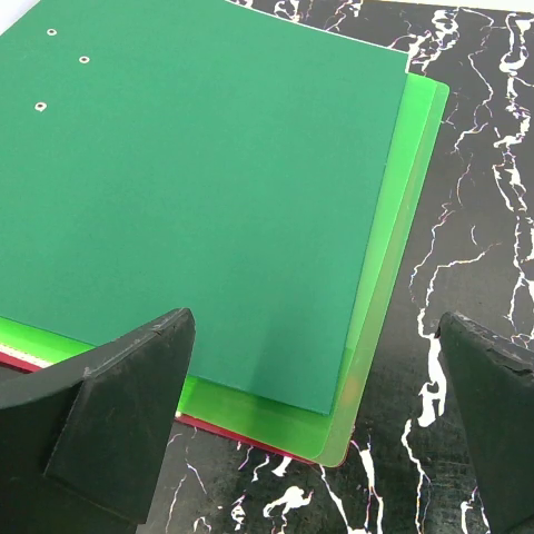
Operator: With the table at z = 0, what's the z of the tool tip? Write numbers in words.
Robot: nine centimetres
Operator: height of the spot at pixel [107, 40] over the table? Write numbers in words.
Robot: six centimetres
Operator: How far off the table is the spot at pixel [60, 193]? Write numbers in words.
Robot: five centimetres
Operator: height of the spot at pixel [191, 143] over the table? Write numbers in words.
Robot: four centimetres
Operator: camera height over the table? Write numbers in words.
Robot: twenty-three centimetres
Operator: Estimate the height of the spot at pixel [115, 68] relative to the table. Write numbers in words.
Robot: six centimetres
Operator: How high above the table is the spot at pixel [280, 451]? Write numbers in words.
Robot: zero centimetres
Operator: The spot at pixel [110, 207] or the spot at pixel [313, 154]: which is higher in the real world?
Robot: the spot at pixel [110, 207]
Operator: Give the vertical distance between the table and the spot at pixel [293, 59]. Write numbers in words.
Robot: three centimetres
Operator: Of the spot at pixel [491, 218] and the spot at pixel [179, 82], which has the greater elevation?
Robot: the spot at pixel [179, 82]
